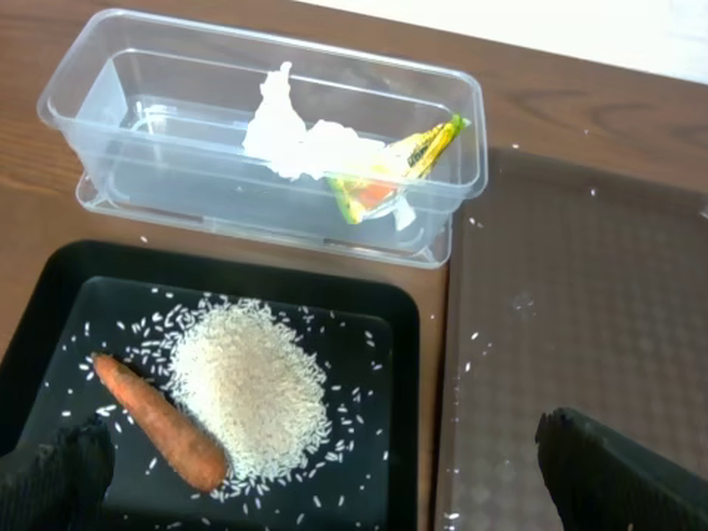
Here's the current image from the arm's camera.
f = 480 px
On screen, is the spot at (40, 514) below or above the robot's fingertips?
below
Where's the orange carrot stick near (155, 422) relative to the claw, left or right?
left
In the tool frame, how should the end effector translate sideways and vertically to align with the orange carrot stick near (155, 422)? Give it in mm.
left by 107, down by 153
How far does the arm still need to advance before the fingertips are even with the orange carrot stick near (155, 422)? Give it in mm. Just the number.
160
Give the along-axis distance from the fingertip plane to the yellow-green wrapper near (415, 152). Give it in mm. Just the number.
349
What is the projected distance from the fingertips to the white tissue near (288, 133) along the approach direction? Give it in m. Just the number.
0.368
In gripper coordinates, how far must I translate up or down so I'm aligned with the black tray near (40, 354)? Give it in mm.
down by 131
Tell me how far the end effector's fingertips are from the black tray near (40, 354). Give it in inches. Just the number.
12.3
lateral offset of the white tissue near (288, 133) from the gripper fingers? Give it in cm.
left by 3.1
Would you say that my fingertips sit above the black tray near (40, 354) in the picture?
no
